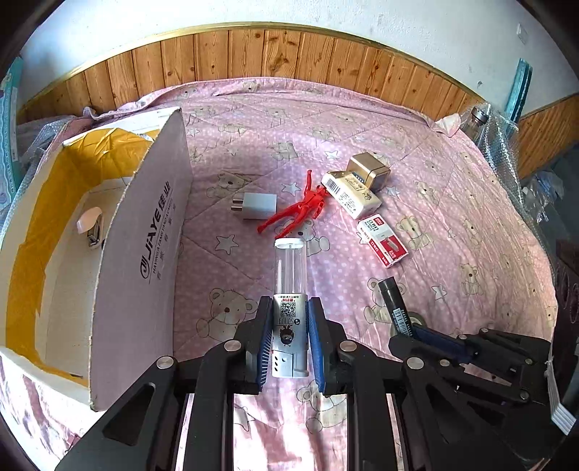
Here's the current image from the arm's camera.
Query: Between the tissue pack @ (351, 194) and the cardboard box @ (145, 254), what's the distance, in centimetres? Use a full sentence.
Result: The vector from the tissue pack @ (351, 194) to the cardboard box @ (145, 254) has a length of 24.6 cm.
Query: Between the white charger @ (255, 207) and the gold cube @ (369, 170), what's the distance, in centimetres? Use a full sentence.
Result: The vector from the white charger @ (255, 207) to the gold cube @ (369, 170) has a length of 17.3 cm.
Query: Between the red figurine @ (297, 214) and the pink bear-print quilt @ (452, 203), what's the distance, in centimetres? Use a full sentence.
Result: The vector from the red figurine @ (297, 214) to the pink bear-print quilt @ (452, 203) has a length of 33.5 cm.
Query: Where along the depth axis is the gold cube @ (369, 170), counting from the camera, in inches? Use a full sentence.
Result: The gold cube @ (369, 170) lies at roughly 11.7 in from the camera.
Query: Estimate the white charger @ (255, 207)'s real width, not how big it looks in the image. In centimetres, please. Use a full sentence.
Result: The physical width of the white charger @ (255, 207) comes out to 3.5 cm.
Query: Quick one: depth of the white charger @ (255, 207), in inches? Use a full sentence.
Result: In this image, the depth of the white charger @ (255, 207) is roughly 10.4 in.
